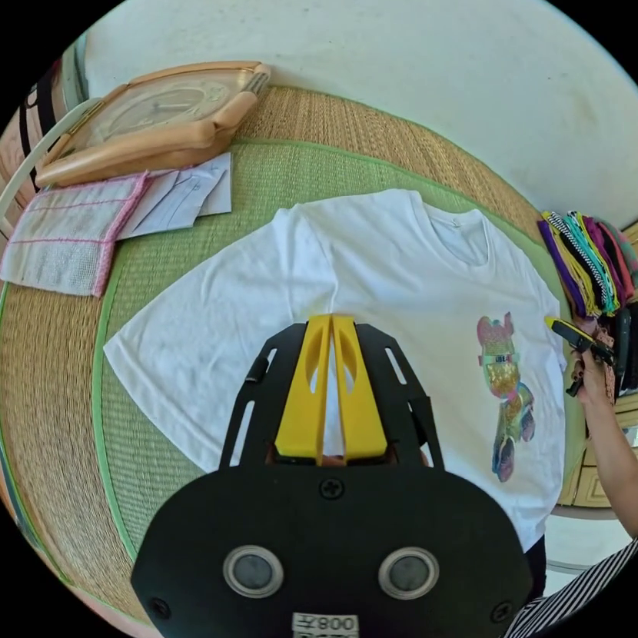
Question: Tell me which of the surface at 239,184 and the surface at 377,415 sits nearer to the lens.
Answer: surface at 377,415

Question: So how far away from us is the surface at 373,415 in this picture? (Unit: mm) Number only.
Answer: 69

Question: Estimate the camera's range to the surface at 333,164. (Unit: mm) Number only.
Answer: 299

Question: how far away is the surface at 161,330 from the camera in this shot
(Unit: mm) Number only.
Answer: 186

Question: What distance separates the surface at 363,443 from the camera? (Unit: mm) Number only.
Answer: 62

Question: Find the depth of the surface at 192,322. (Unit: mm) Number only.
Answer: 195

